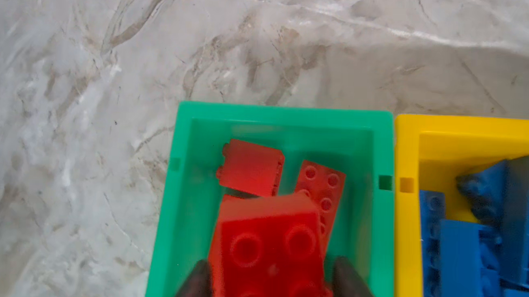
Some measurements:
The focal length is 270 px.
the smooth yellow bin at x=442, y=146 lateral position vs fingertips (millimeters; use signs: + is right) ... 96
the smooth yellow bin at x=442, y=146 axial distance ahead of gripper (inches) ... 3
